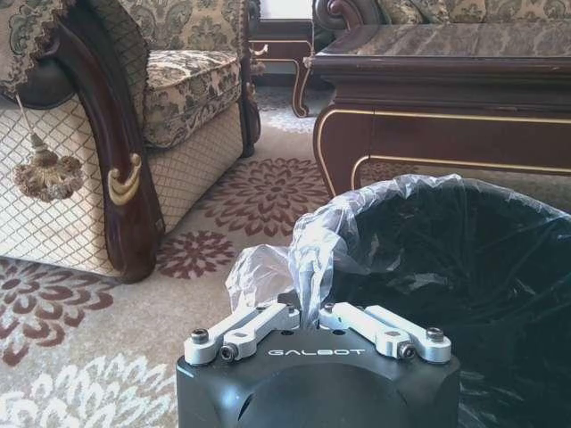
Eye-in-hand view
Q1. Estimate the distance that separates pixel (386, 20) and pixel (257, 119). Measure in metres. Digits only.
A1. 0.767

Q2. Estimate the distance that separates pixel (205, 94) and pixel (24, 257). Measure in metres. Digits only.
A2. 0.583

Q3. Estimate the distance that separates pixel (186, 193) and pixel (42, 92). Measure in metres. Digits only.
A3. 0.495

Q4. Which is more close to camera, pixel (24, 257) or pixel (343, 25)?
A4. pixel (24, 257)

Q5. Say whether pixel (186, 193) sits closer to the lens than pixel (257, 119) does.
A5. yes

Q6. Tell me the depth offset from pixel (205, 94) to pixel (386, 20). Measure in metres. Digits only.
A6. 0.638

